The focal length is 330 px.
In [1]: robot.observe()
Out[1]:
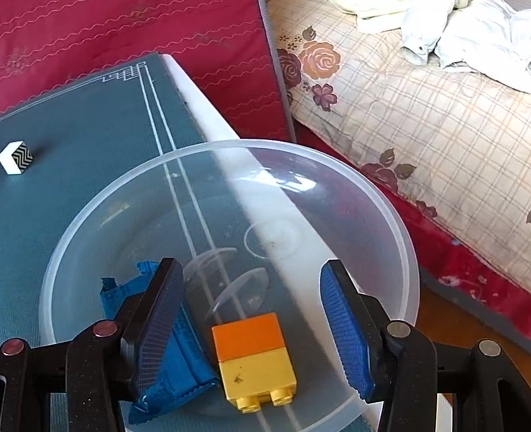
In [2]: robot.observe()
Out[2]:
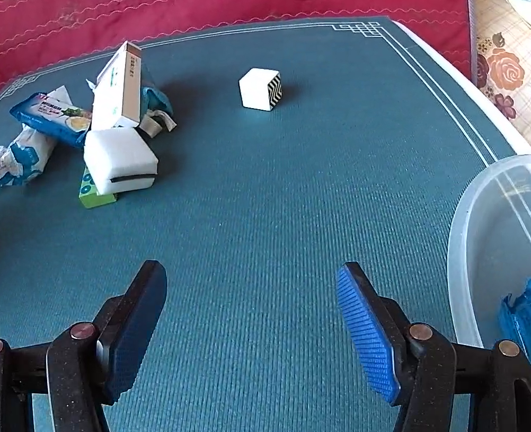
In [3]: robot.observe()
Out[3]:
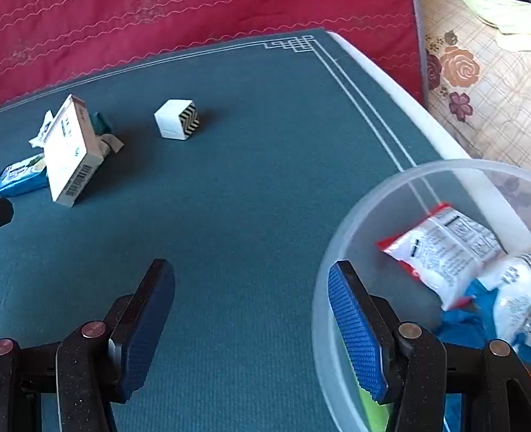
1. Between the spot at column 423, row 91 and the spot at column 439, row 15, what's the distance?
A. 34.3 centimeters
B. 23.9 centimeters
A
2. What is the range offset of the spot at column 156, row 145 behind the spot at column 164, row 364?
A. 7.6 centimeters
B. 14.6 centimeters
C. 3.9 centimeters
B
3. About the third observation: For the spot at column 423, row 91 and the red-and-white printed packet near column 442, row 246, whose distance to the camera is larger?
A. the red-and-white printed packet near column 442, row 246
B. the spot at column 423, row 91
B
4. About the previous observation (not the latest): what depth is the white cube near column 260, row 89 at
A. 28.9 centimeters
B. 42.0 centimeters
A
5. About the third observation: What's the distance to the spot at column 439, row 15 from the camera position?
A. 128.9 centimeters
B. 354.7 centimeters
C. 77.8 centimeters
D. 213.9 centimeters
C
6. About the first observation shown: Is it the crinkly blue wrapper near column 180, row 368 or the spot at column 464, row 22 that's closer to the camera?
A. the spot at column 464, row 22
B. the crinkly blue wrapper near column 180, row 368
B
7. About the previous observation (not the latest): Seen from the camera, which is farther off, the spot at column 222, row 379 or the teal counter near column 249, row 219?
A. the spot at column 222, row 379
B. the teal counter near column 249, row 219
B
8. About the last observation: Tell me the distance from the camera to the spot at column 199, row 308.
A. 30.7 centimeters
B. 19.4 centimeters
B
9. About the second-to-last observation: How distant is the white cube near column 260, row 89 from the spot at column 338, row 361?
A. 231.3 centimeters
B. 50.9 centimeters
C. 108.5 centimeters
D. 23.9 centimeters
D
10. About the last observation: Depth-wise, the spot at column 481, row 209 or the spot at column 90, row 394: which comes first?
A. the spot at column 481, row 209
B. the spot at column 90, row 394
B
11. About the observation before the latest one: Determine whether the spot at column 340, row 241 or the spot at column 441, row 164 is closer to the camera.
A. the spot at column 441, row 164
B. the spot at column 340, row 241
B
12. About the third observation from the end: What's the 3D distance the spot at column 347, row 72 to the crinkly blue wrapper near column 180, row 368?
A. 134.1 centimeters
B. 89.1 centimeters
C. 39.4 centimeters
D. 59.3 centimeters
B
